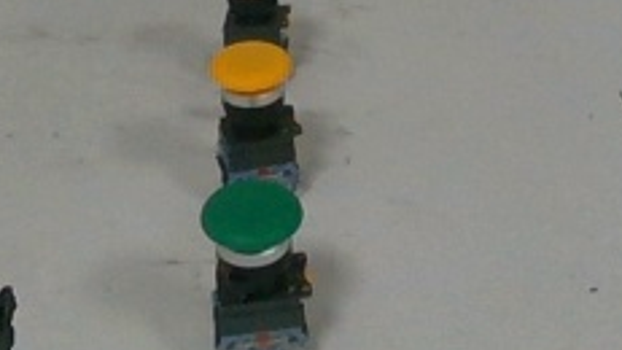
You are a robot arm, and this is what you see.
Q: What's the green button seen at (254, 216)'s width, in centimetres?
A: 3.6 cm.
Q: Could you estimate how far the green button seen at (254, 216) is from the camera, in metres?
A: 0.393 m.
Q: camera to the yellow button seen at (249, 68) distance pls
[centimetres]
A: 48.3 cm.
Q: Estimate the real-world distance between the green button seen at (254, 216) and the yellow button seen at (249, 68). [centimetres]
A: 10.4 cm.
